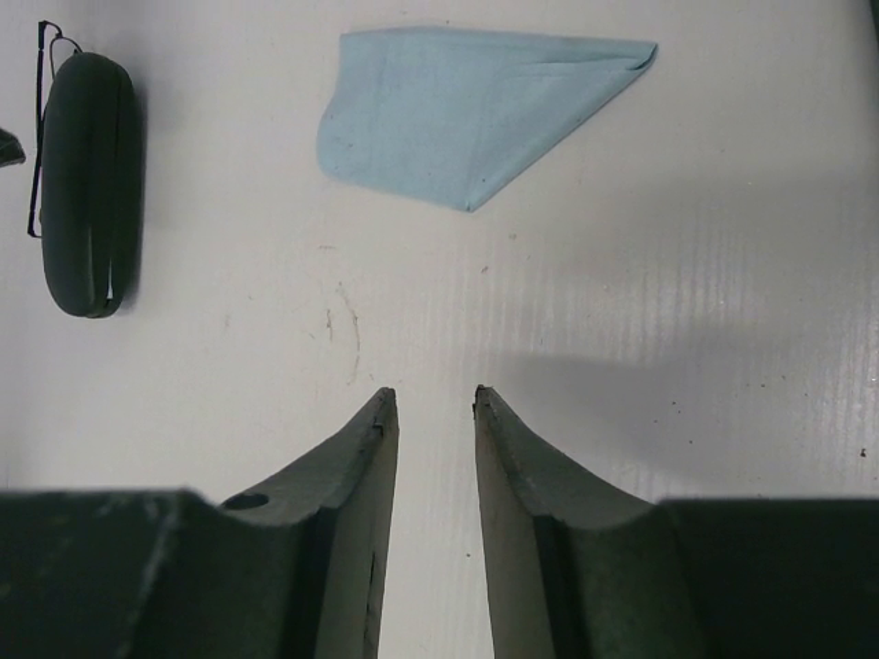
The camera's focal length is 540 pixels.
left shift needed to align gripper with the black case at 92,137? yes
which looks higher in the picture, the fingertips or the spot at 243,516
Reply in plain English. In the picture, the fingertips appear higher than the spot at 243,516.
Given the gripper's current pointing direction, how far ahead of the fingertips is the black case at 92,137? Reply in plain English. Counting only the direction the gripper points, the black case at 92,137 is ahead of the jaw tips by 20.4 cm.
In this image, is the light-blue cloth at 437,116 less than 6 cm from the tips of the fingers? no
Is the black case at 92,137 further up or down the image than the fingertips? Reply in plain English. In the image, the black case at 92,137 appears further up.
